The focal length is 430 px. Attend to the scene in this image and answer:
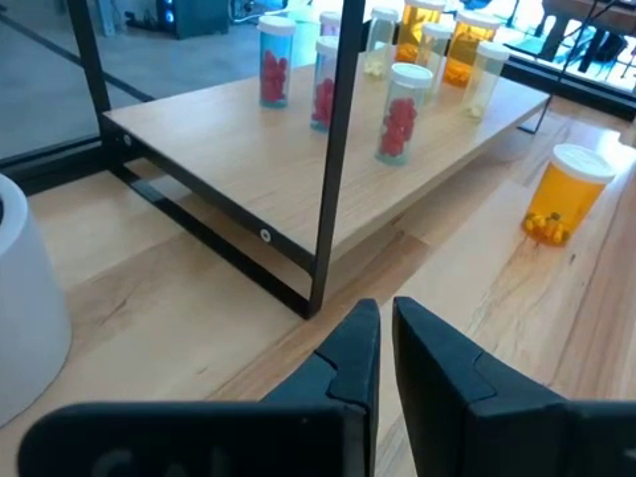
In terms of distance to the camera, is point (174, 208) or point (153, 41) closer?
point (174, 208)

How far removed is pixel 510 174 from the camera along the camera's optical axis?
39.9 cm

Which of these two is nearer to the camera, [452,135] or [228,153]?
[228,153]

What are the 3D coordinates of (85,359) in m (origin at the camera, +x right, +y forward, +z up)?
(-0.105, 0.199, -0.055)

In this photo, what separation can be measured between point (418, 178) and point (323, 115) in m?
0.084

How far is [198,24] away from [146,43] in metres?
0.367

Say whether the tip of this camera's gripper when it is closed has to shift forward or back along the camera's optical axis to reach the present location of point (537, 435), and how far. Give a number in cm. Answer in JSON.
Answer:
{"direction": "back", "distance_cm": 7.0}

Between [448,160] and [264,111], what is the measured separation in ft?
0.462

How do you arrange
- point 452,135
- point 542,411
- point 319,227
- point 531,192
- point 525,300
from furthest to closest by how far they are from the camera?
point 531,192
point 452,135
point 525,300
point 319,227
point 542,411

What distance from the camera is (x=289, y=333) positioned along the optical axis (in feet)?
0.736

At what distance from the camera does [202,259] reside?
259 mm

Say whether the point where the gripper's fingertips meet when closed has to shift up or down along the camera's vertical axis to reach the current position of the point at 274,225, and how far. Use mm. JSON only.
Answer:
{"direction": "up", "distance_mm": 27}

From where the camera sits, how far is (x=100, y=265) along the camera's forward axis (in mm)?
245

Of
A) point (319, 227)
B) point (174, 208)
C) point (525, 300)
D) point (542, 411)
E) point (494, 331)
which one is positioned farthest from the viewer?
point (174, 208)

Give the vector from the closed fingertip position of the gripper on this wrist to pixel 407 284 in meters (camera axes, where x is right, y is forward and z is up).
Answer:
(0.039, 0.156, -0.008)

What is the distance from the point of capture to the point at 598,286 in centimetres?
28.5

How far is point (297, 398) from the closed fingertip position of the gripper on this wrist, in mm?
53

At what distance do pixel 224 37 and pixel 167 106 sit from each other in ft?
9.413

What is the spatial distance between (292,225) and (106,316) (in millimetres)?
102

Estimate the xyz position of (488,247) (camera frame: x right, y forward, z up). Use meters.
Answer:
(0.124, 0.305, -0.006)

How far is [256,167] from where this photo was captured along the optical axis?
26.0 cm

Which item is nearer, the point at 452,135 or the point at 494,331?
the point at 494,331

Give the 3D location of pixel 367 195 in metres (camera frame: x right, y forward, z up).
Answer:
(0.030, 0.252, 0.025)

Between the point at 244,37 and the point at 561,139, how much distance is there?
2.826 meters

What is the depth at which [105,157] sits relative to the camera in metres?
0.315

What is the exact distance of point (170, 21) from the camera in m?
2.774

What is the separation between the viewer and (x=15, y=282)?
15.5cm
